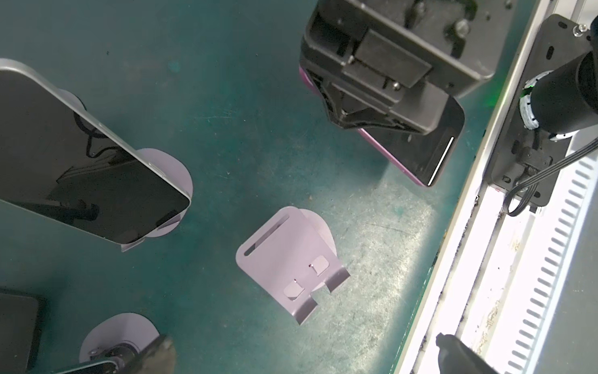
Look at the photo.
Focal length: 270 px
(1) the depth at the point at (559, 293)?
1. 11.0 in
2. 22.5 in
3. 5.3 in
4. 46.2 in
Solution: 1. 11.0 in
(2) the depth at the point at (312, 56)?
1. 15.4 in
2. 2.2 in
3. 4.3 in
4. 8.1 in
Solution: 3. 4.3 in
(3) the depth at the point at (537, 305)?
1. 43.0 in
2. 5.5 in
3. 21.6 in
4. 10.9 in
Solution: 4. 10.9 in
